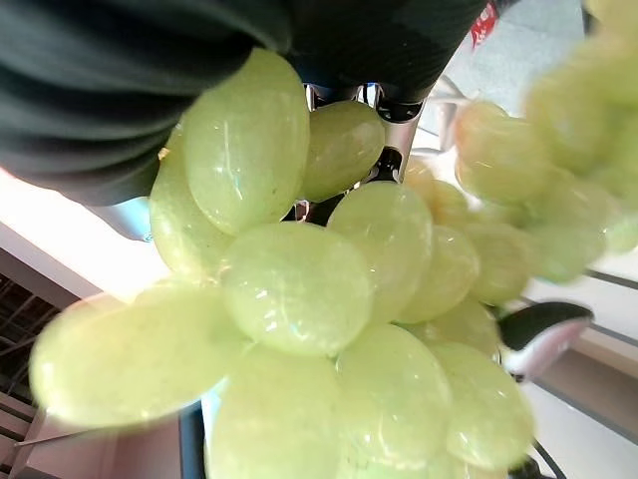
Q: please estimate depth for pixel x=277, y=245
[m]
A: Roughly 0.059 metres.
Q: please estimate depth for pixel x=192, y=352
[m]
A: Roughly 0.062 metres.
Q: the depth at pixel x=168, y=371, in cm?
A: Roughly 6.0 centimetres.
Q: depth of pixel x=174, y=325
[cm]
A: Roughly 6.2 centimetres.
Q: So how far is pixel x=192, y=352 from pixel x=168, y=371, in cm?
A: Roughly 0.5 centimetres.
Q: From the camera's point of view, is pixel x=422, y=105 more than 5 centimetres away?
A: Yes.
